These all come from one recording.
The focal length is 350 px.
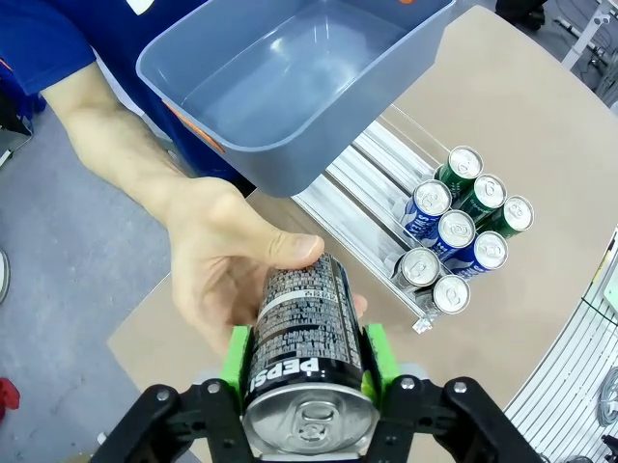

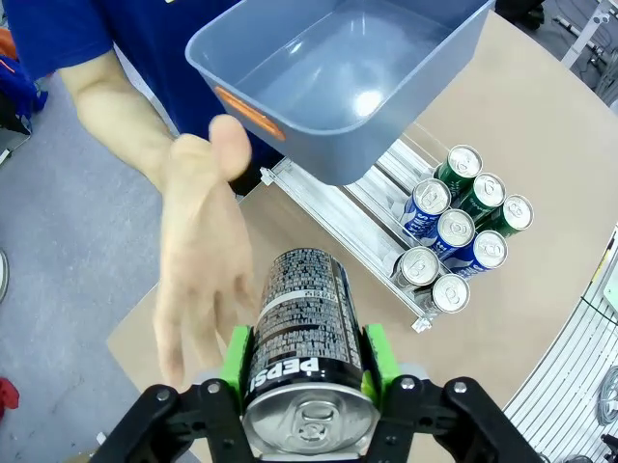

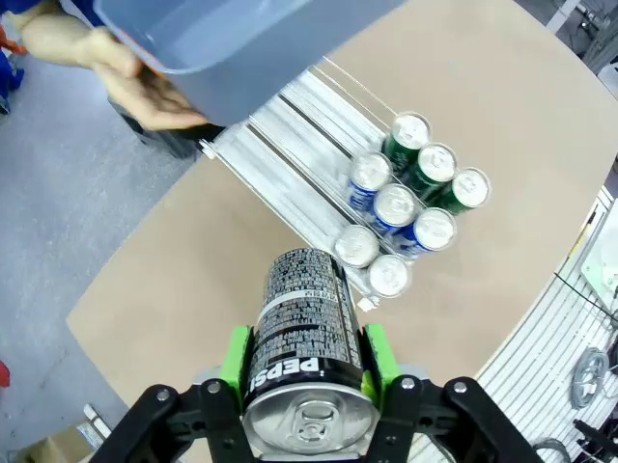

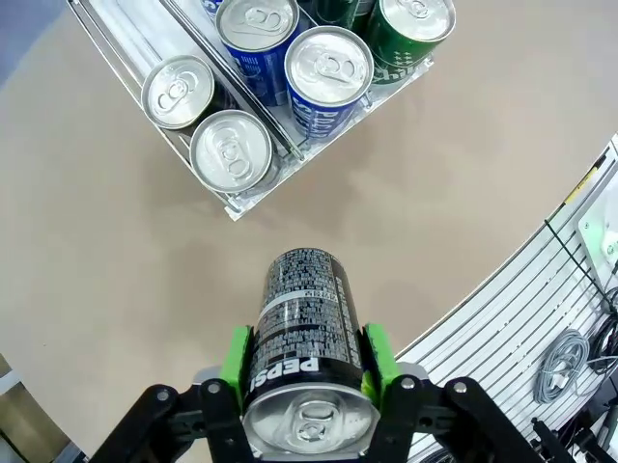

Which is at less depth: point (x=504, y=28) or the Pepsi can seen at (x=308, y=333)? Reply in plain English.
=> In this photo, of point (x=504, y=28) and the Pepsi can seen at (x=308, y=333), the one closer to the camera is the Pepsi can seen at (x=308, y=333).
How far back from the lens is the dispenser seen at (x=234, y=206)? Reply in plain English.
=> The camera is separated from the dispenser seen at (x=234, y=206) by 32.6 cm.
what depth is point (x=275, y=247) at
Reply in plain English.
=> As far as I can tell, point (x=275, y=247) is 34.1 cm from the camera.
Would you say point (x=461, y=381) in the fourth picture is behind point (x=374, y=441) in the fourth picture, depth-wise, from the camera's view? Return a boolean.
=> true
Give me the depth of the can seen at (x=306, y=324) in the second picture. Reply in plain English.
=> The camera's distance to the can seen at (x=306, y=324) in the second picture comes out to 12.5 cm.
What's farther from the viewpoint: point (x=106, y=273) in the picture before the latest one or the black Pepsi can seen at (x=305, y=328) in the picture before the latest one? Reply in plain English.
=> Seen from the camera, of point (x=106, y=273) in the picture before the latest one and the black Pepsi can seen at (x=305, y=328) in the picture before the latest one the further one is point (x=106, y=273) in the picture before the latest one.
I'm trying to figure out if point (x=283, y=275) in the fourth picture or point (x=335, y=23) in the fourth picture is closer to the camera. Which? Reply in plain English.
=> When point (x=283, y=275) in the fourth picture and point (x=335, y=23) in the fourth picture are compared by distance to the camera, the closer is point (x=283, y=275) in the fourth picture.
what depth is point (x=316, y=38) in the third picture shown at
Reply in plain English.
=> Point (x=316, y=38) in the third picture shown lies at roughly 23.5 cm from the camera.
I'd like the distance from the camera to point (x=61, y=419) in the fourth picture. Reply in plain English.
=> Point (x=61, y=419) in the fourth picture has a depth from the camera of 36.7 cm.
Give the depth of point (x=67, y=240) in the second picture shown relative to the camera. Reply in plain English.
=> Point (x=67, y=240) in the second picture shown is at a depth of 158.3 cm.
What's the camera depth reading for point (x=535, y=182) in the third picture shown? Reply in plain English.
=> Point (x=535, y=182) in the third picture shown sits 53.6 cm from the camera.
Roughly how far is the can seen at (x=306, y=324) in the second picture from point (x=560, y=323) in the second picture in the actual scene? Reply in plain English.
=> Between the can seen at (x=306, y=324) in the second picture and point (x=560, y=323) in the second picture, the distance is 61.9 cm.
